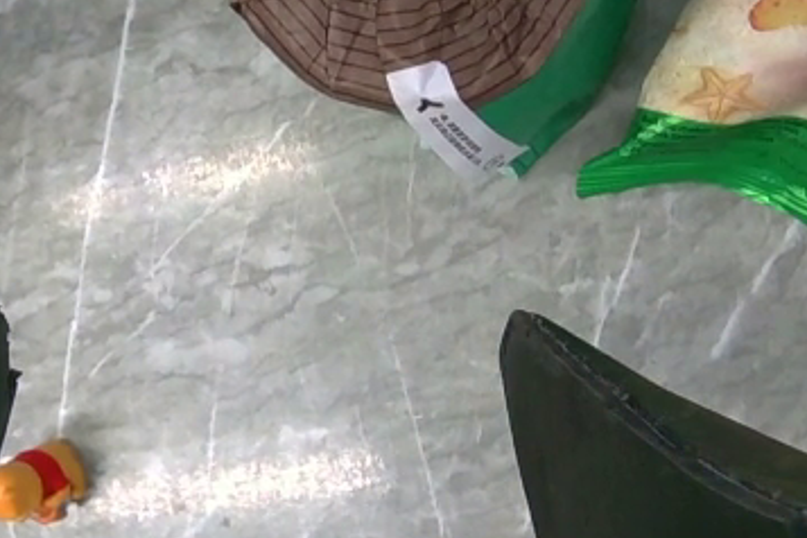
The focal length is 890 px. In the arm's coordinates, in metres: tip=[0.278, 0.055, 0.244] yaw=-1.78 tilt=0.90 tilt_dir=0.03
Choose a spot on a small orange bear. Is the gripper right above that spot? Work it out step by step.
Small orange bear: pixel (39, 478)
Spot straight below the gripper: (440, 263)
Offset right in the picture ≈ -0.172 m
Offset up in the picture ≈ -0.096 m
Picture right, in the arm's axes = (cos(yaw), sin(yaw)) = (cos(-1.78), sin(-1.78)) = (-0.208, -0.978)
Picture up, in the arm's axes = (-sin(yaw), cos(yaw)) = (0.978, -0.208)
Move = offset right · picture right + offset up · picture up = -0.172 · (-0.208, -0.978) + (-0.096) · (0.978, -0.208) = (-0.058, 0.188) m
Target = tip + move = (0.278, 0.055) + (-0.058, 0.188) = (0.220, 0.243) m
Distance to move = √((-0.058)² + 0.188²) = 0.197 m
Lined up (within 0.02 m)? 0.197 ≥ 0.02, so no
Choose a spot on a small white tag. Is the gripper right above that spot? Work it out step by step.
Small white tag: pixel (421, 91)
Spot straight below the gripper: (440, 263)
Offset right in the picture ≈ 0.010 m, after correcting for the viewing angle (in raw pixels, the point is left of the landing spot)
Offset up in the picture ≈ 0.056 m
Picture right, in the arm's axes = (cos(yaw), sin(yaw)) = (cos(-1.78), sin(-1.78)) = (-0.208, -0.978)
Picture up, in the arm's axes = (-sin(yaw), cos(yaw)) = (0.978, -0.208)
Move = offset right · picture right + offset up · picture up = 0.010 · (-0.208, -0.978) + 0.056 · (0.978, -0.208) = (0.053, -0.021) m
Target = tip + move = (0.278, 0.055) + (0.053, -0.021) = (0.331, 0.034) m
Distance to move = √(0.053² + (-0.021)²) = 0.057 m
Lined up (within 0.02 m)? 0.057 ≥ 0.02, so no
